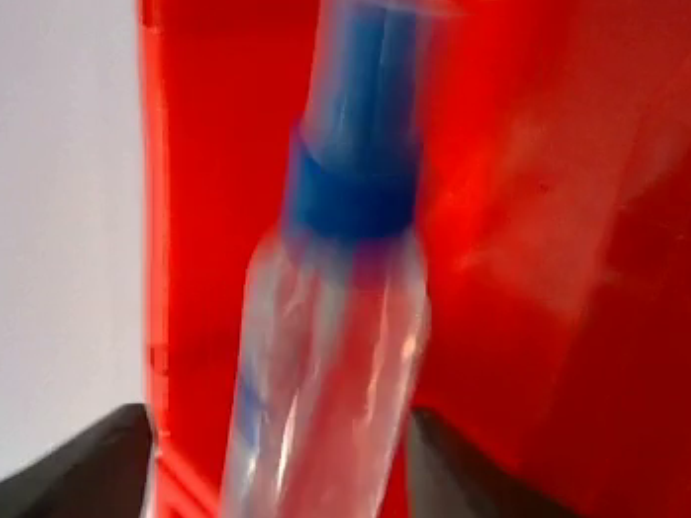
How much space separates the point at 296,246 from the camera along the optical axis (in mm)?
128

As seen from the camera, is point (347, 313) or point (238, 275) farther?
point (238, 275)

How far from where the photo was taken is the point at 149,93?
6.63 inches

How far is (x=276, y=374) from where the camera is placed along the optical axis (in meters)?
0.14

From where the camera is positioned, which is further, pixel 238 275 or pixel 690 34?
pixel 238 275

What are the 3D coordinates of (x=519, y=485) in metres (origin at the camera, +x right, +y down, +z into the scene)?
(0.023, 0.030, 0.101)

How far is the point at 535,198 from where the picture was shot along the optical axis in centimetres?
19.6

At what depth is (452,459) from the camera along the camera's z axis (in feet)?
0.37

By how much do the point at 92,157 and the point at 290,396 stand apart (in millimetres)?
198

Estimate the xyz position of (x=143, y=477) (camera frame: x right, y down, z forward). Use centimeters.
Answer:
(-3.8, 4.1, 14.0)

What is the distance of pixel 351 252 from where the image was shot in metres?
0.13

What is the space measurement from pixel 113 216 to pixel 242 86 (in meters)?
0.16

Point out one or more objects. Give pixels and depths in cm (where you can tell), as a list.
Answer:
- clear blue-capped bottle (317, 394)
- red bin (606, 153): 17.9 cm

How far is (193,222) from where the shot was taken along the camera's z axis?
185 mm

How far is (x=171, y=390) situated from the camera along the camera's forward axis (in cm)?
20.4

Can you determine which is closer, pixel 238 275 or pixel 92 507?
pixel 92 507

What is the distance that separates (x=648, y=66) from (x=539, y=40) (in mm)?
27

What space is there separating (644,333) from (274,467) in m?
0.07
